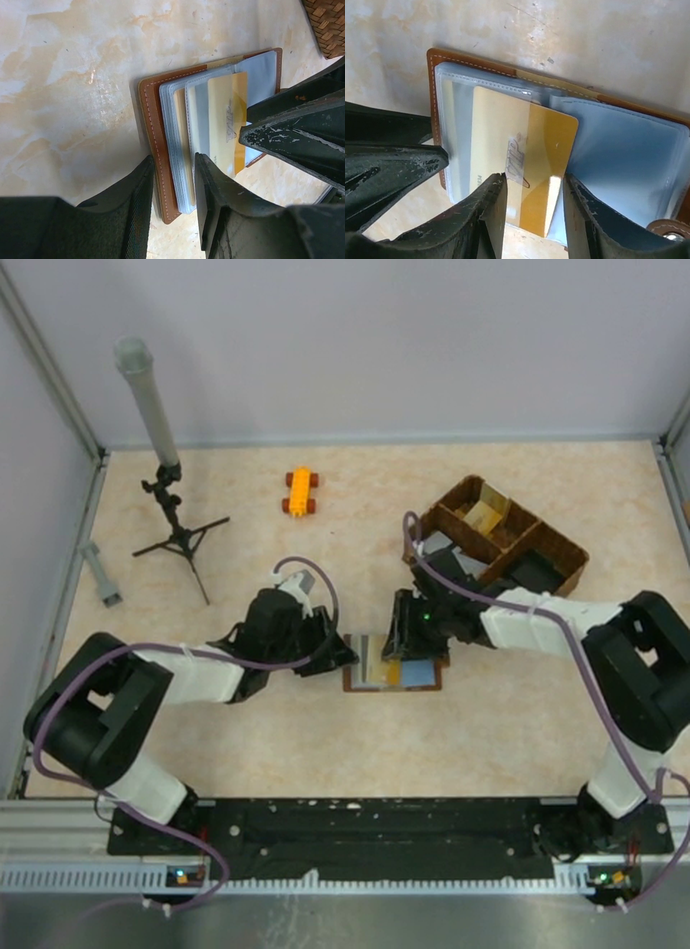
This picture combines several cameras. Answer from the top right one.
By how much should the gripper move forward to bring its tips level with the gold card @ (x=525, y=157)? 10 mm forward.
